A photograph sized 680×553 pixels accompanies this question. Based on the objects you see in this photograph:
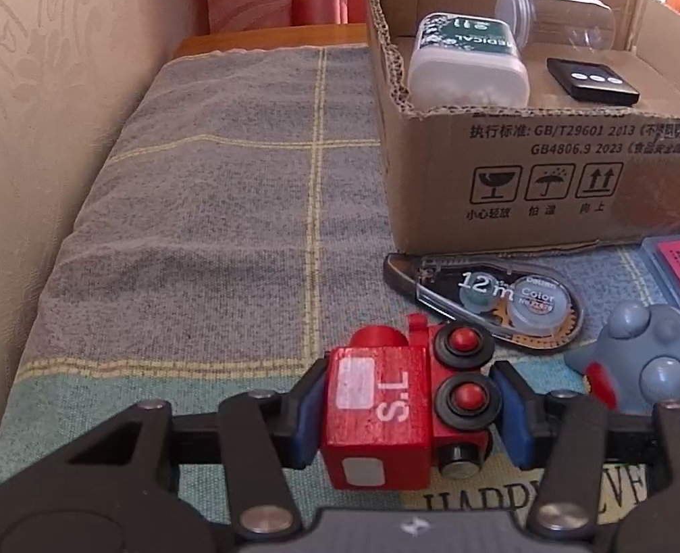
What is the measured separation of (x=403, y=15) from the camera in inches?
14.31

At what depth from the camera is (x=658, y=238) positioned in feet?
0.707

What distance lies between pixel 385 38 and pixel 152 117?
0.181m

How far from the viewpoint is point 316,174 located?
0.898ft

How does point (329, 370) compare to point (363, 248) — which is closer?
point (329, 370)

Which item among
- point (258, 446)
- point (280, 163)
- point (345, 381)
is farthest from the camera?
point (280, 163)

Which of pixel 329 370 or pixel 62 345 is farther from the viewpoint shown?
pixel 62 345

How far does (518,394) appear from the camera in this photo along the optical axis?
4.40 inches

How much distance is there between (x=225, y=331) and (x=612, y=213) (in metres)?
0.181

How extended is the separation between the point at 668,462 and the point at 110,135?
37.1 cm

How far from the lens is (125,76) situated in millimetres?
350

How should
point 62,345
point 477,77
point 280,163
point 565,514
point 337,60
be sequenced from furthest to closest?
point 337,60
point 280,163
point 477,77
point 62,345
point 565,514

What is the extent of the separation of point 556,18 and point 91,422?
15.86 inches

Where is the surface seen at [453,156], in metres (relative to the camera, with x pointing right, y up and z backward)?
(0.042, 0.045, -0.181)

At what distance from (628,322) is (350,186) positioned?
6.30 inches

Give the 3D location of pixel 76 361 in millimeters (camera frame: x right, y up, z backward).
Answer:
(-115, -37, -196)

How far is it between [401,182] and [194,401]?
0.384ft

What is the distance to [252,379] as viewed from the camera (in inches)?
7.61

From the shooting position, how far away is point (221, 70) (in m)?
0.365

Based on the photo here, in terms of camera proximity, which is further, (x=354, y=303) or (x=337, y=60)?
(x=337, y=60)

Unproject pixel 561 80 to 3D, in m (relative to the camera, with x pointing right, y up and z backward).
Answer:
(0.150, 0.136, -0.305)

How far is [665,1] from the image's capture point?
85.5 cm

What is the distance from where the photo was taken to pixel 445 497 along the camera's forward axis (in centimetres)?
15.7
